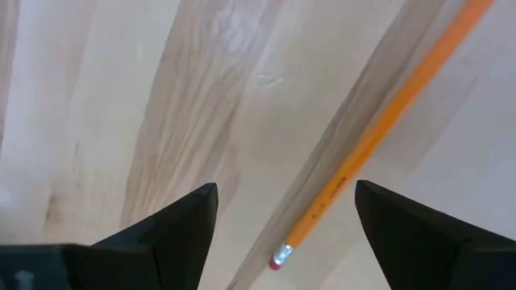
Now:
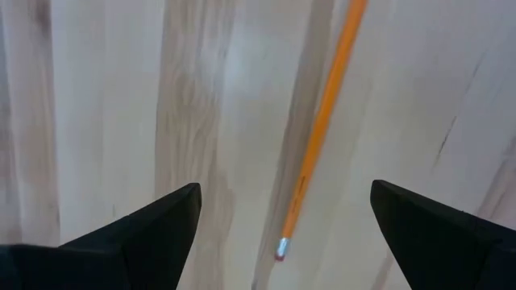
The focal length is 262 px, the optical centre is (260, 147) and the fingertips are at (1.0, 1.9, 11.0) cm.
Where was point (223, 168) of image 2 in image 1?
[237, 141]
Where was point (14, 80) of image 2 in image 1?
out of view
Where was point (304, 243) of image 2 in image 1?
[310, 257]
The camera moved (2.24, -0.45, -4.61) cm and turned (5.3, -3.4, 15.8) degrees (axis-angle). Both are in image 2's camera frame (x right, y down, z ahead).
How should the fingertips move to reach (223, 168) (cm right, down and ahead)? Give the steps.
Same point in image 1: (237, 141)
Lens distortion: small
Without the rotation = (237, 141) rotated by (-5.3, 3.4, -15.8) degrees = (255, 169)
Parallax in x = 255 − 223 = 32 px
Pixels from centre = 255 − 260 = -5 px
Depth = (focal length × move right − pixels from centre × move ahead) / parallax = (262 × 2.24 − (-5) × (-4.61)) / 32 = (586.88 − 23.05) / 32 = 563.83 / 32 = 17.6 cm
Right of the camera = (x − centre x) × depth / focal length = (223 − 260) × 17.6 / 262 = -2.5 cm
Down from the camera = (y − centre y) × depth / focal length = (168 − 147) × 17.6 / 262 = 1.4 cm
From the fingertips = (right, down, depth) − fingertips = (-2.5, 1.4, 17.6) − (1.0, 1.9, 11.0) = (-3.5, -0.5, 6.6) cm
Between the fingers? no
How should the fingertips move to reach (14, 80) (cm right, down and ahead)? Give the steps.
Same point in image 1: out of view, so can't triangulate
Estimated depth ≈ 20.3 cm
Right of the camera ≈ -19.3 cm
Down from the camera ≈ -5.2 cm
From the fingertips = (right, down, depth) − fingertips = (-19.3, -5.2, 20.3) − (1.0, 1.9, 11.0) = (-20.3, -7.1, 9.3) cm
Between the fingers? no
